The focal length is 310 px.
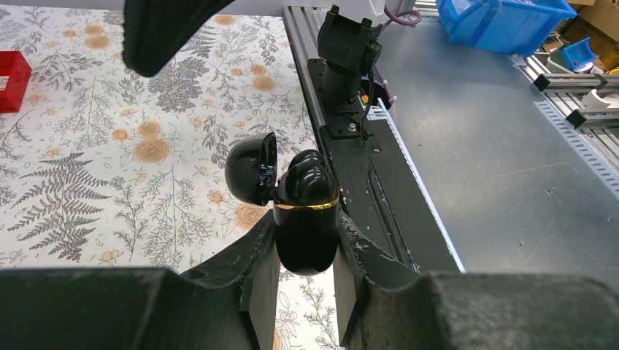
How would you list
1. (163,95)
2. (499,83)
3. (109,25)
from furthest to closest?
1. (499,83)
2. (109,25)
3. (163,95)

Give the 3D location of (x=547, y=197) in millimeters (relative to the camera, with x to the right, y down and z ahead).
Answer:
(370, 30, 487)

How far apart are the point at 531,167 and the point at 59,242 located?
0.678 meters

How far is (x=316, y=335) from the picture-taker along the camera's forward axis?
1.071 ft

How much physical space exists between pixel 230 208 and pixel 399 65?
1.505 feet

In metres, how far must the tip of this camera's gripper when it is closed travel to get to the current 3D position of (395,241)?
0.283

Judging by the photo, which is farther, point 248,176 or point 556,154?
point 556,154

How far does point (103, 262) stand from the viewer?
0.337 meters

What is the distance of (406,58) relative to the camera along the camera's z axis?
660mm

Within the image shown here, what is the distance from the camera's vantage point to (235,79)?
545 millimetres

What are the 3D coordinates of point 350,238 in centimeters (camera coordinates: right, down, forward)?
(1.3, 2.0, 10.4)

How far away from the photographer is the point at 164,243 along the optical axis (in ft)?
1.177

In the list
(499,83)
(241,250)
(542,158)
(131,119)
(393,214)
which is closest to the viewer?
(241,250)

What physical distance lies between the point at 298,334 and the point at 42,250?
28.8 cm

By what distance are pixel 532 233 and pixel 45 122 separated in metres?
0.703

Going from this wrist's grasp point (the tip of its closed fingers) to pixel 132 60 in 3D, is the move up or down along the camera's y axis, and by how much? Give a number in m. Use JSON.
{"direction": "up", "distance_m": 0.053}

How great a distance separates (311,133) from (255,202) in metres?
0.400

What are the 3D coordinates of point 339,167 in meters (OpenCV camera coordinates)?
(0.041, -0.016, 0.460)

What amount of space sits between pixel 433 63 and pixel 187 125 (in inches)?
20.34

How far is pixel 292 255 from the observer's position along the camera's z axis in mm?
103

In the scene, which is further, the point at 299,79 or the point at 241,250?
the point at 299,79

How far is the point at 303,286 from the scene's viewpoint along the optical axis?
35.4 centimetres

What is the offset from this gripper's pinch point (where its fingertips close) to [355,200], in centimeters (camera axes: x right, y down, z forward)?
(6.3, 1.1, 28.2)

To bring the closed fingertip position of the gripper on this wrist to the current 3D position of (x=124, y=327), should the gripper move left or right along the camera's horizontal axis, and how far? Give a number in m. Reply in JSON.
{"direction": "left", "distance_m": 0.017}

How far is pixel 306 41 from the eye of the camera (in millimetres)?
643

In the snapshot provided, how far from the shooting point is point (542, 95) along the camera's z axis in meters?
0.661

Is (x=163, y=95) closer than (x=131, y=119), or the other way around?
(x=131, y=119)
